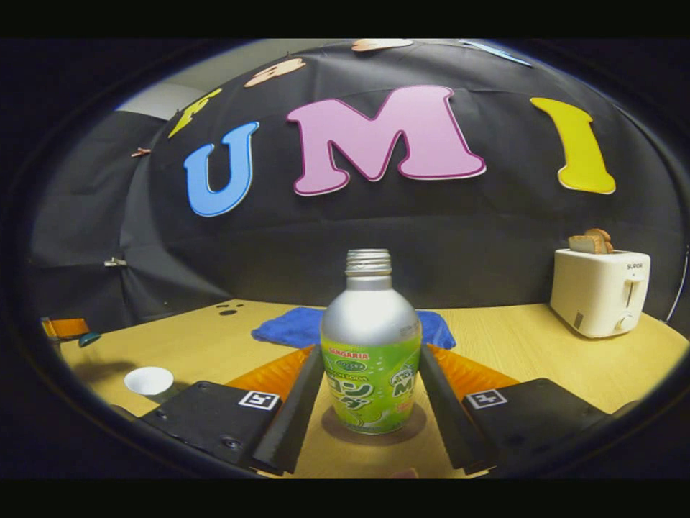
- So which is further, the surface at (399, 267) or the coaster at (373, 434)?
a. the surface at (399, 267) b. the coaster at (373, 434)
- a. the surface at (399, 267)
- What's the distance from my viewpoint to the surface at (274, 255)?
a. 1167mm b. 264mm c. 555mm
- c. 555mm
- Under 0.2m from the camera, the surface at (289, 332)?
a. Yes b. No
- b. No
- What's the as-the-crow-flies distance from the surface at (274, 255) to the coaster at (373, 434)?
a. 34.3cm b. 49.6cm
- b. 49.6cm
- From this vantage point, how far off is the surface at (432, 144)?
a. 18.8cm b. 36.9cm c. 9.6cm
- b. 36.9cm
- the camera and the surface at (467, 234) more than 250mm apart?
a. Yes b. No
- a. Yes
